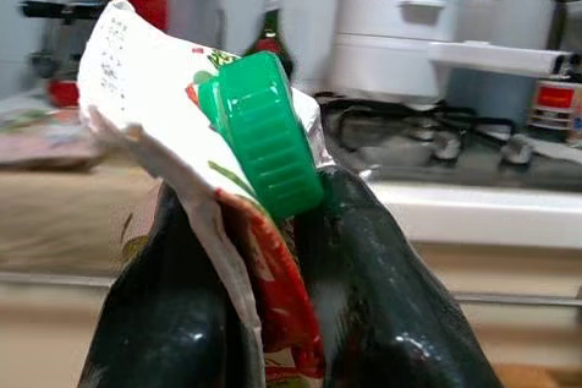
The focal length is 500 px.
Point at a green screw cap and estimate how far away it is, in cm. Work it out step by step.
Position in the image: (246, 100)
Edges: (232, 150), (300, 123)
Size in pixels = √((300 − 232)² + (150 − 123)²) = 73 px
True size ≈ 1.1 cm
Depth = focal length × true size ÷ size in pixels = 500 × 1.1 ÷ 73 = 7.5 cm
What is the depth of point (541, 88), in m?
0.774
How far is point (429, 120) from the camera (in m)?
0.681
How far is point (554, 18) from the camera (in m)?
0.788
